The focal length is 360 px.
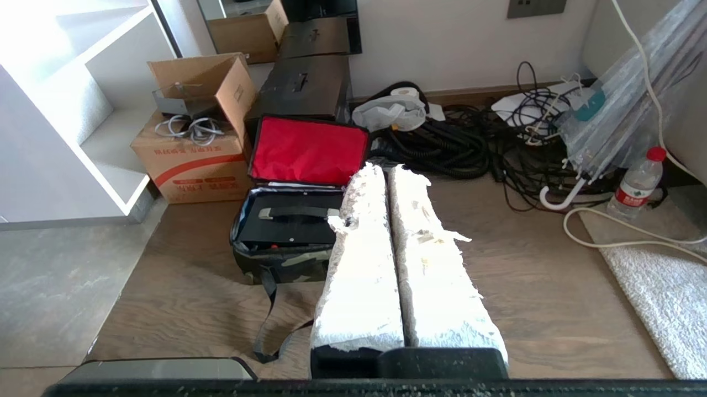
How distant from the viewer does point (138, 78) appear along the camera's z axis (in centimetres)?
128.8

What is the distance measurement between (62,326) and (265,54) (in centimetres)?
102.8

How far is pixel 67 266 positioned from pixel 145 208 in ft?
0.817

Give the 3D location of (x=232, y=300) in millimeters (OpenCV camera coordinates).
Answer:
(-296, 242, 865)

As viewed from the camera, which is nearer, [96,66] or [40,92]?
[40,92]

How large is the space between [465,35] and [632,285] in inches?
34.49

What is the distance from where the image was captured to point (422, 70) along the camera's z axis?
1276 mm

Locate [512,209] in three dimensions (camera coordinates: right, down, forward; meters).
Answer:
(0.430, 0.022, 0.974)

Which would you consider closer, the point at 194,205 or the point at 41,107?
the point at 41,107

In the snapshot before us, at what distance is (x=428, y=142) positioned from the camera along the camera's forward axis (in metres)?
1.128

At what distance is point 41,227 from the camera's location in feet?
3.683

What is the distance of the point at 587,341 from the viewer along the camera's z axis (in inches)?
28.15

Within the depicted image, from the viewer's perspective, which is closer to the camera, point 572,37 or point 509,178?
point 509,178

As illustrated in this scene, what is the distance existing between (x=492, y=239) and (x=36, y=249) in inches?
51.55

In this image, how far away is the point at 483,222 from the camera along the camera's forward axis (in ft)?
3.132

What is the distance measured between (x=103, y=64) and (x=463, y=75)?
127.1cm

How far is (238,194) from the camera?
1.093m

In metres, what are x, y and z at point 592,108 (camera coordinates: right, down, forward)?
(0.548, -0.213, 0.819)

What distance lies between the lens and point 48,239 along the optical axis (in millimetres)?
1087

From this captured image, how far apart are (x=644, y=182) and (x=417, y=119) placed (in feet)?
2.027

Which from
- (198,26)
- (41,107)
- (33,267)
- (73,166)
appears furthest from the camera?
(198,26)

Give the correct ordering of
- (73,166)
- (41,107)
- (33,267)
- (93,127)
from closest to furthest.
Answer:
(41,107) < (73,166) < (33,267) < (93,127)

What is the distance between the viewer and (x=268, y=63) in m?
1.301
